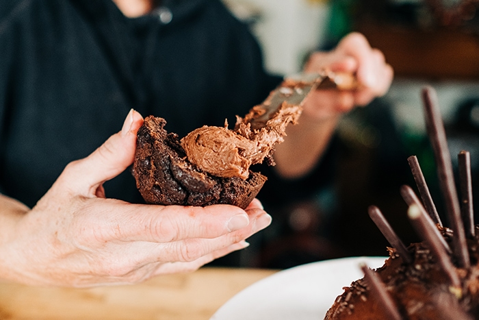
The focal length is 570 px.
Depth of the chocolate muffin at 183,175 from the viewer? Maybe 31.3 centimeters.
